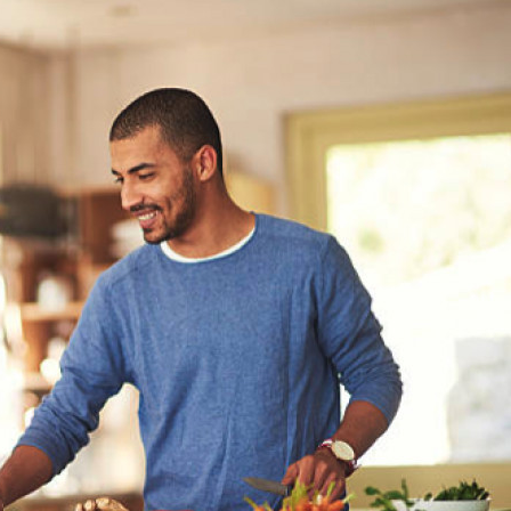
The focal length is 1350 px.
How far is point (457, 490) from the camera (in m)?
1.854
